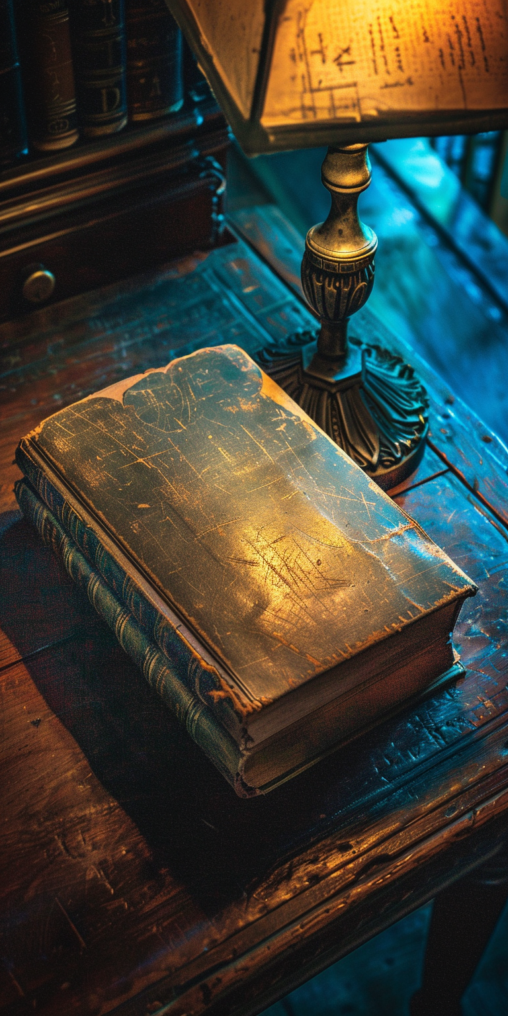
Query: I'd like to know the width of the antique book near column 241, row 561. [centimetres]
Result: About 15.6 cm
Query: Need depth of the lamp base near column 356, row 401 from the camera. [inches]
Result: About 37.0 in
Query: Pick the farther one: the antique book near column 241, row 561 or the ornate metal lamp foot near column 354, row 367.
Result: The ornate metal lamp foot
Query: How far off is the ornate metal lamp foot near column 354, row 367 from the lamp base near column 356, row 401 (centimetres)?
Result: About 2.2 cm
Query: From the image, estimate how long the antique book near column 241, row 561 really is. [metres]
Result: About 0.236 m
